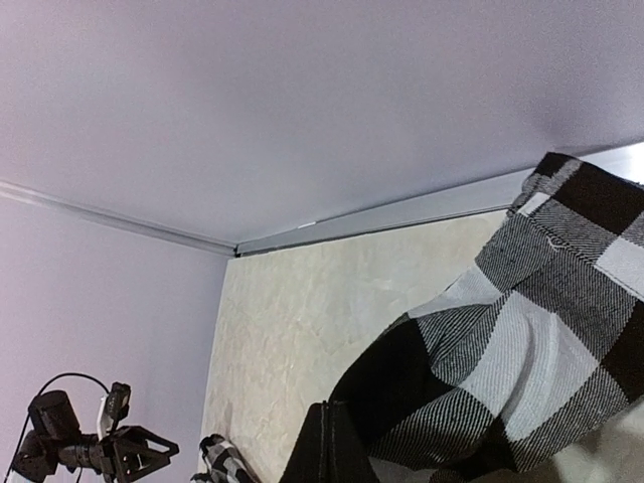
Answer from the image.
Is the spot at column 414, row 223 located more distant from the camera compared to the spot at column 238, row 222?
no

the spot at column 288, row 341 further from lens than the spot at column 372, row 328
yes

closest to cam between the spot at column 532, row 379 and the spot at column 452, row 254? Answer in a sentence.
Weighing the spot at column 532, row 379 against the spot at column 452, row 254 for camera distance, the nearer is the spot at column 532, row 379.

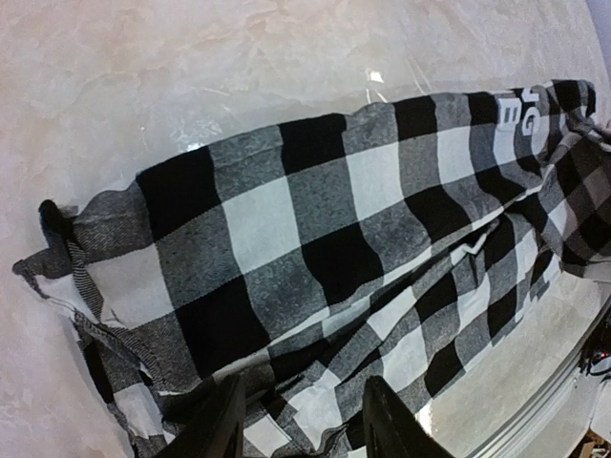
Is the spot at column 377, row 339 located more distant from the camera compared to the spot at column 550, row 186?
no

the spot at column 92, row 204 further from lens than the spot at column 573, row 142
no

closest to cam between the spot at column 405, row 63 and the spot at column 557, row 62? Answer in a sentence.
Weighing the spot at column 405, row 63 against the spot at column 557, row 62 for camera distance, the nearer is the spot at column 405, row 63.

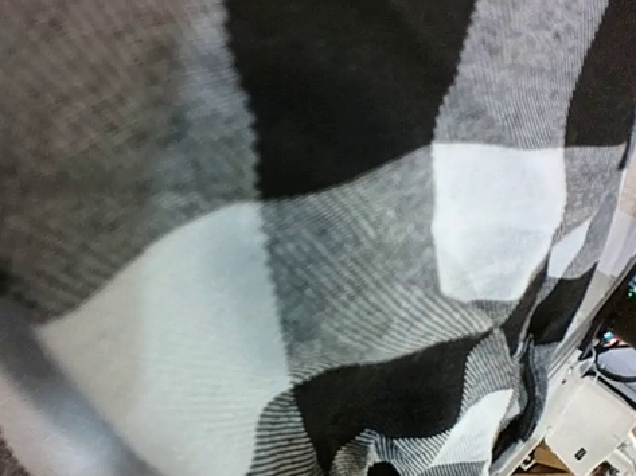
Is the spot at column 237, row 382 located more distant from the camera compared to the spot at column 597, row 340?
no

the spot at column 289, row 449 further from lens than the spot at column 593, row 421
no

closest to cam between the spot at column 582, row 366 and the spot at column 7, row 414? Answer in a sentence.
Weighing the spot at column 582, row 366 against the spot at column 7, row 414 for camera distance, the nearer is the spot at column 7, row 414.

